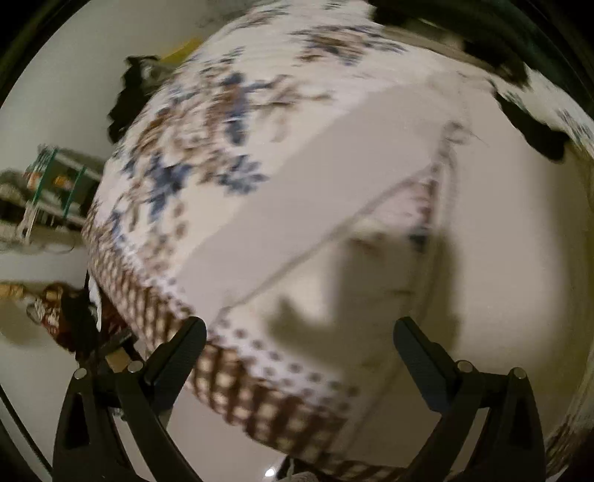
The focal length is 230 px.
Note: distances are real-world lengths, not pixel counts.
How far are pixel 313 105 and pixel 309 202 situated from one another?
147 mm

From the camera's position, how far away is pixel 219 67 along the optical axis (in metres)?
0.384

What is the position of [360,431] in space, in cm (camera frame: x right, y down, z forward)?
(6.4, 18.0, 16.7)

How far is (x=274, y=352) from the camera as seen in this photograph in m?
0.211

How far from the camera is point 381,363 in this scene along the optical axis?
180mm

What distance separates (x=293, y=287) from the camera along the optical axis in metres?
0.220

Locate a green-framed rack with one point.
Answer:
(56, 185)

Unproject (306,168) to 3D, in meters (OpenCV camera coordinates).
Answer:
(0.011, -0.092, 0.240)

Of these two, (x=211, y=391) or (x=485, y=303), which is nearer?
(x=485, y=303)

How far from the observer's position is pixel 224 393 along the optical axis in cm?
21.7

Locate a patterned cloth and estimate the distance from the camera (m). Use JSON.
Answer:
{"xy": [208, 178], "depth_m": 0.285}

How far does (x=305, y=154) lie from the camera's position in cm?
24.4

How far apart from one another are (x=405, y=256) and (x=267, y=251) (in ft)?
0.452

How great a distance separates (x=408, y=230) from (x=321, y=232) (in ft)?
0.281

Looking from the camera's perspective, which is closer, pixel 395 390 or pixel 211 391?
pixel 395 390

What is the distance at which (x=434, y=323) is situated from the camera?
174 mm

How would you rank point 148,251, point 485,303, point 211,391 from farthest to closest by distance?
point 148,251
point 211,391
point 485,303

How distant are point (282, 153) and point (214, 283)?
0.564ft

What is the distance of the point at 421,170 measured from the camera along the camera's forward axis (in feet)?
0.676

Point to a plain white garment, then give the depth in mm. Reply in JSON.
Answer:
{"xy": [316, 208], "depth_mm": 228}
